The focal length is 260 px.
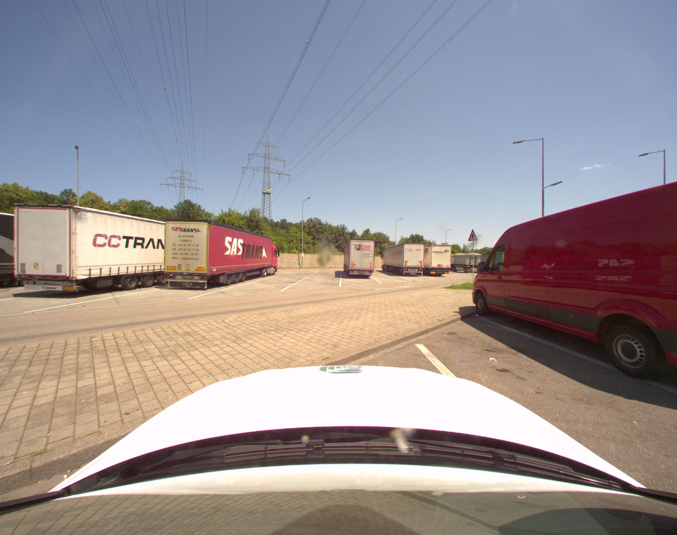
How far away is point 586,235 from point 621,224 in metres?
0.58

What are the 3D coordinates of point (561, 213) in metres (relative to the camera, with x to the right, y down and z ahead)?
(4.21, -1.01, 5.02)

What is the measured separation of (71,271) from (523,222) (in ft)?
54.9

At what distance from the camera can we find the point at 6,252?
13.9 meters

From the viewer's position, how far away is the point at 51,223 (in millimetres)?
11316

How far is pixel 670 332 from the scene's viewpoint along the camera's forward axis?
3124 millimetres

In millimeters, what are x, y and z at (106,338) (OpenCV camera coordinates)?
(-4402, 1315, 5000)

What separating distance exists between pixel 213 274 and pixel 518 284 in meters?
15.0

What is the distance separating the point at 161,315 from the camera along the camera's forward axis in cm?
795

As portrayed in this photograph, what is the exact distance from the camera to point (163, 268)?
17190 millimetres

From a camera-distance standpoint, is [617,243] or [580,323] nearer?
[617,243]

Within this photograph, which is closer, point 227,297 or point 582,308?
point 582,308

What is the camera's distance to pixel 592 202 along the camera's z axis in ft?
14.3

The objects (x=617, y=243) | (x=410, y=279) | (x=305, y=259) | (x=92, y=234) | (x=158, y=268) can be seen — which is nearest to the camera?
(x=617, y=243)

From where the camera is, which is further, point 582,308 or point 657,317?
point 582,308

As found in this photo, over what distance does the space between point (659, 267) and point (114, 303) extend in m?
15.4

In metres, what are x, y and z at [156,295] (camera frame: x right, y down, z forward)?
(-9.05, 1.38, 13.14)

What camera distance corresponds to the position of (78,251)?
11.6m

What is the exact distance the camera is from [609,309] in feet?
12.8

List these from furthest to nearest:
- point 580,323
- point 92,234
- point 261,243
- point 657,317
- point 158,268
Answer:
point 261,243
point 158,268
point 92,234
point 580,323
point 657,317

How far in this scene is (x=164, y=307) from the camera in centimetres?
968

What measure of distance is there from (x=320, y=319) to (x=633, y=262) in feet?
18.3

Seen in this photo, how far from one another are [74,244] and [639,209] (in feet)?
57.2
